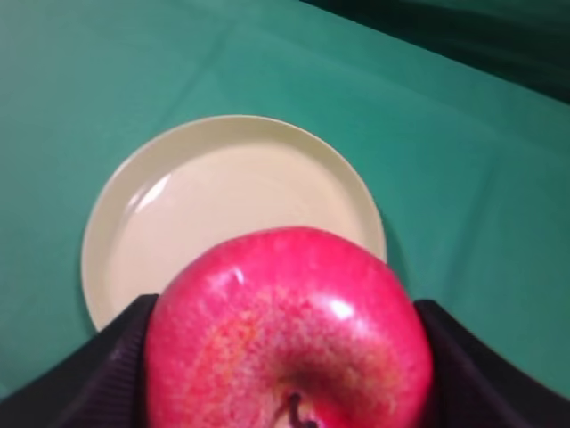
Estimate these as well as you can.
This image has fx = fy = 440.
### Is pixel [456, 272] further away from the camera than pixel [305, 80]? (yes/no)
no

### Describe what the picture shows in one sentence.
A glossy pinkish-red apple sits between dark gripper fingers, in front of a round cream plate on a green surface.

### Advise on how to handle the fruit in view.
Grip gently around its sides.

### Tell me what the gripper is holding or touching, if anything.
The gripper is holding a shiny pinkish-red apple.

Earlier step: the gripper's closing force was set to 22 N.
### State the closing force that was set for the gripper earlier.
The closing force was set to 22 N.

### Ranking the apple at [285, 330] and the pale yellow plate at [223, 196] by distance from the camera, which comes out farther?
the pale yellow plate

